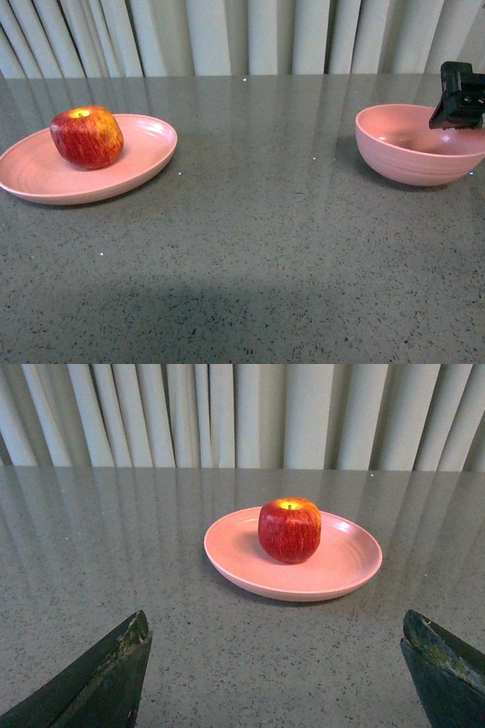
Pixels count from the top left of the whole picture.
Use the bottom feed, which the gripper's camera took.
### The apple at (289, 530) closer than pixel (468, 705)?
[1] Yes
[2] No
2

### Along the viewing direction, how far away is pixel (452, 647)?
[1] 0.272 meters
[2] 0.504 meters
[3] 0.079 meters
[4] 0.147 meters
3

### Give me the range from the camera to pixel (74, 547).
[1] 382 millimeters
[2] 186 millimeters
1

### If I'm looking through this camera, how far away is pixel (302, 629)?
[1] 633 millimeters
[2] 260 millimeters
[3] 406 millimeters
2

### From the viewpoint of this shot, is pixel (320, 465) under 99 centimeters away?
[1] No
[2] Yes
2

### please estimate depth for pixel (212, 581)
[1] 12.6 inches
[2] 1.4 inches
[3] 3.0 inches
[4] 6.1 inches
1

